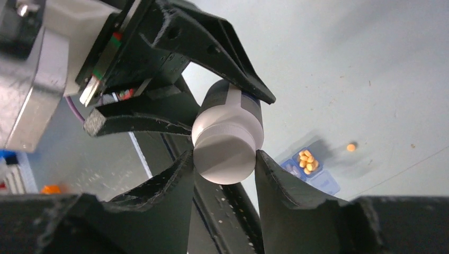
How far left or right of the fingertips is the white bottle, in m? -> right by 0.002
Robot, how far are your fingertips from the white cap, in m? Digits only. -> 0.020
